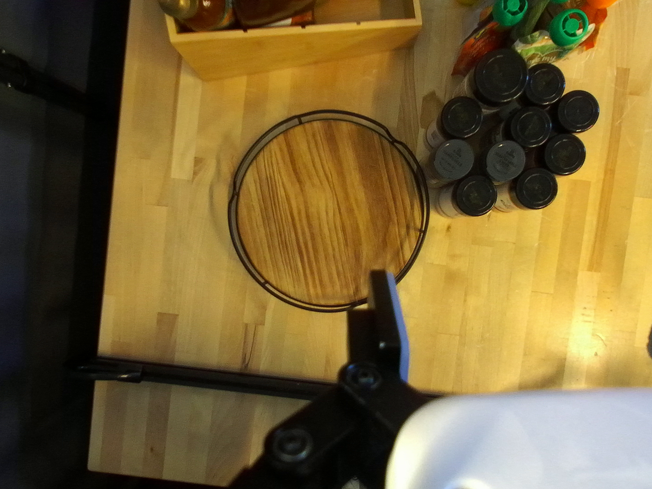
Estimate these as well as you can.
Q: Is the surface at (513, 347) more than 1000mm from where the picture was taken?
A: No
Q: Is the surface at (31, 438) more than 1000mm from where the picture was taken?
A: No
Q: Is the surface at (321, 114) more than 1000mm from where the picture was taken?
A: No
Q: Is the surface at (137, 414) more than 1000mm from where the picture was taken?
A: No
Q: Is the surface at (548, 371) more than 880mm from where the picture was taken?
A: No
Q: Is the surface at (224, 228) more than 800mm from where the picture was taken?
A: No
